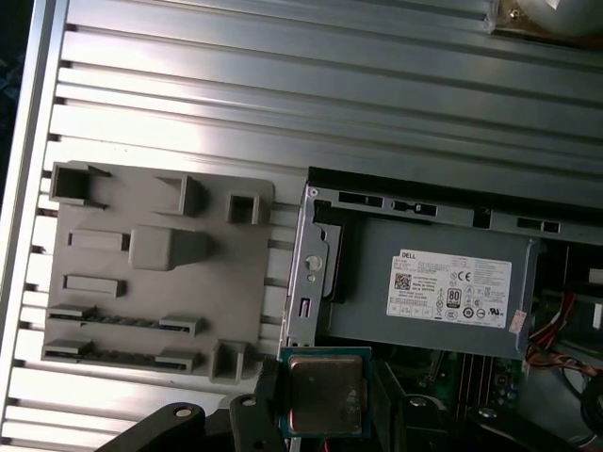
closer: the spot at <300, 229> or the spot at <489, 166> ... the spot at <300, 229>
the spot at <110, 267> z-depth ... 380 mm
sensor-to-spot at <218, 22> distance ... 399 mm
